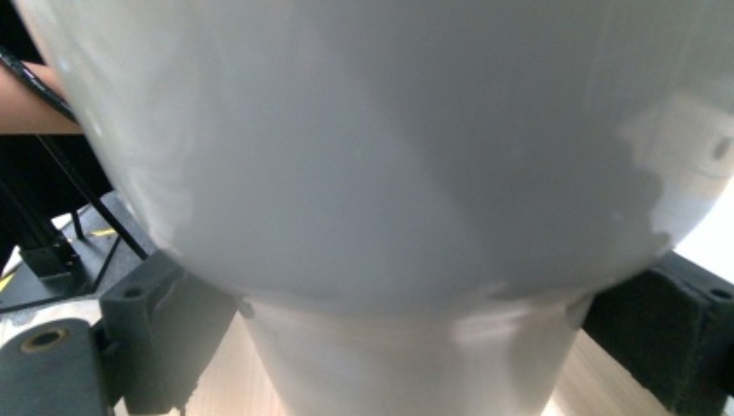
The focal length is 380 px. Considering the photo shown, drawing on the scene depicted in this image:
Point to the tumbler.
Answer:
[381,174]

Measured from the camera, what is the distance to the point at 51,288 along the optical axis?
4.119 ft

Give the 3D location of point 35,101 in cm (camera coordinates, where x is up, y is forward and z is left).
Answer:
(9.3, 32.6, 28.9)

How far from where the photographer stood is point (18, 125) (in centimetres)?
32.8

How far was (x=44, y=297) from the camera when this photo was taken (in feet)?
4.015

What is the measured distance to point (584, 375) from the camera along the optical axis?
0.177 meters

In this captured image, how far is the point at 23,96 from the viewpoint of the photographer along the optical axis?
323mm

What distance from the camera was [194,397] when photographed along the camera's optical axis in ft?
0.602

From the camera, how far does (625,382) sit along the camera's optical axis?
17.3cm

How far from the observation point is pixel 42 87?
0.323 metres
